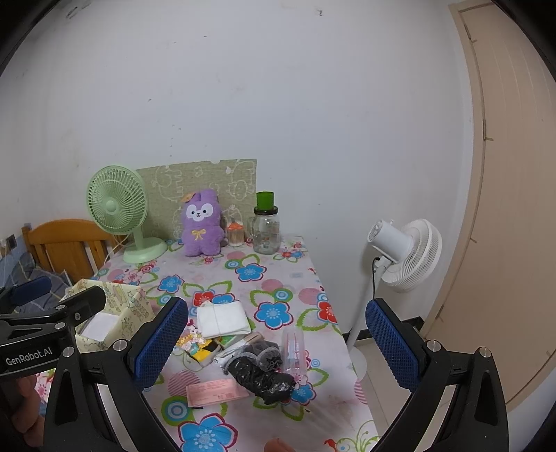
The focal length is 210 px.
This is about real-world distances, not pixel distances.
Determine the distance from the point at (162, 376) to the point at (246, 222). approximately 58.9 centimetres
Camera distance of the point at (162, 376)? approximately 26.4 centimetres
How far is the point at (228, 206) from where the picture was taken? approximately 74.1 centimetres
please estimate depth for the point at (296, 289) approximately 50.4 centimetres
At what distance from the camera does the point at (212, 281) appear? approximately 53.0 centimetres
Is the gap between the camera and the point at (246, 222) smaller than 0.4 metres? no
